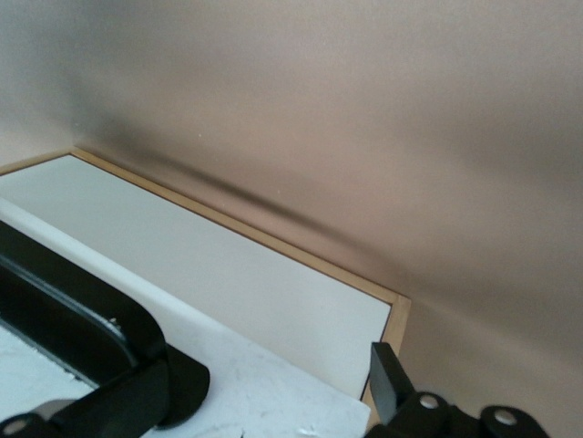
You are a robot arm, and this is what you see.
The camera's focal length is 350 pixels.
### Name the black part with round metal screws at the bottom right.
part of the gripper

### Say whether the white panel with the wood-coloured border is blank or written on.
blank

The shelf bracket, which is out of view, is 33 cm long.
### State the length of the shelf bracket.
The shelf bracket is 33 cm long.

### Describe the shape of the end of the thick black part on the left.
rounded

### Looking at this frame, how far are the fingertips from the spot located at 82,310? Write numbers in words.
eight centimetres

